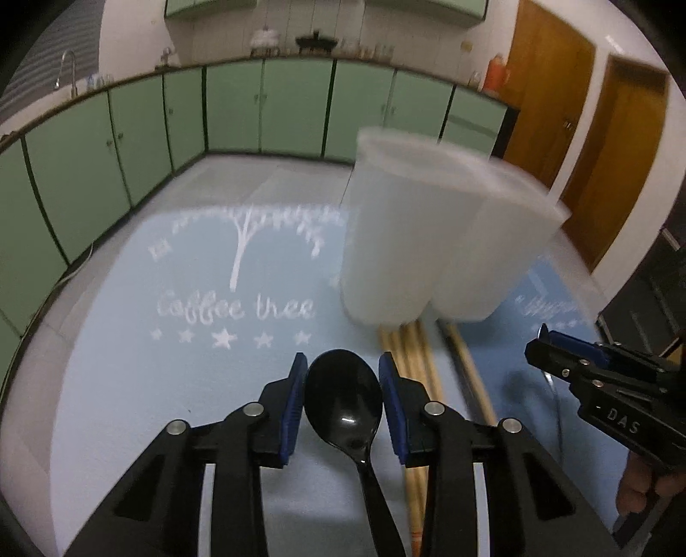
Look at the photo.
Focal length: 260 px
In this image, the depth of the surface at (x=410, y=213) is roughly 0.123 m.
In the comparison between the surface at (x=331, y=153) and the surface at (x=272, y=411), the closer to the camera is the surface at (x=272, y=411).
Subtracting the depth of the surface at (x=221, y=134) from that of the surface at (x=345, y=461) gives -1.422 m.
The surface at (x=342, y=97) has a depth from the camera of 1.303 m.
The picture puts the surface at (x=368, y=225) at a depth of 0.139 m.
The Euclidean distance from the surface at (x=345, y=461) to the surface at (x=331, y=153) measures 1.814 m.
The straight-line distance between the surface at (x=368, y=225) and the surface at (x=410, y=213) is 0.025 m.
